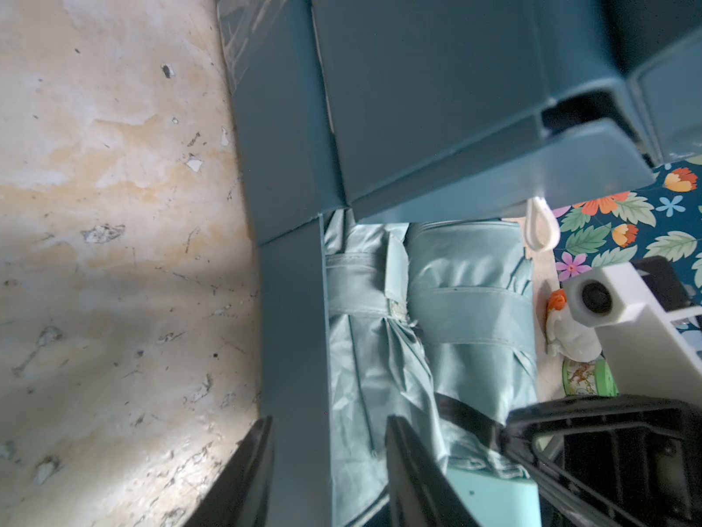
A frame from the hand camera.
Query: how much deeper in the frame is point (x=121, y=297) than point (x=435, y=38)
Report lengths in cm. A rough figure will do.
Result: 5cm.
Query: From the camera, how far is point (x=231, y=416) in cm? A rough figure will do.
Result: 14cm.
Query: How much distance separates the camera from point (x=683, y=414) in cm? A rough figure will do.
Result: 14cm.
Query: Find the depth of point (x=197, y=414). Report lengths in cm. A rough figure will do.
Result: 13cm.
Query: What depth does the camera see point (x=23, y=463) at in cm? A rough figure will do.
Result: 10cm.
